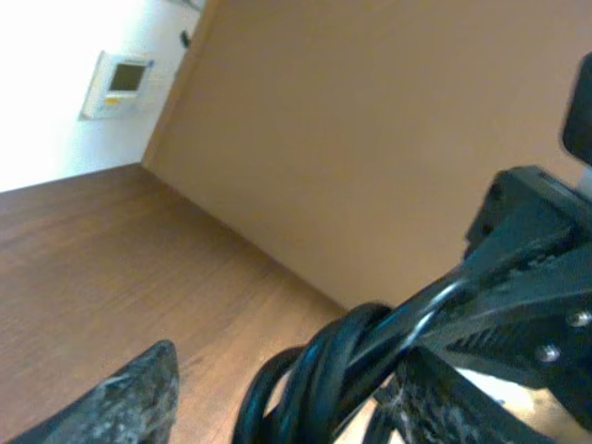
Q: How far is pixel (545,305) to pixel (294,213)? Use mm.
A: 756 millimetres
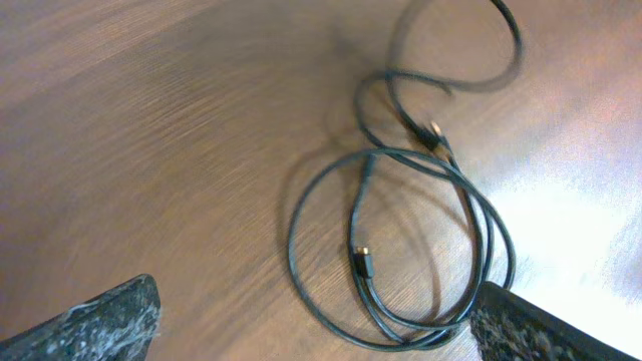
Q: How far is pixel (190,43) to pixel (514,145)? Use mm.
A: 360 millimetres
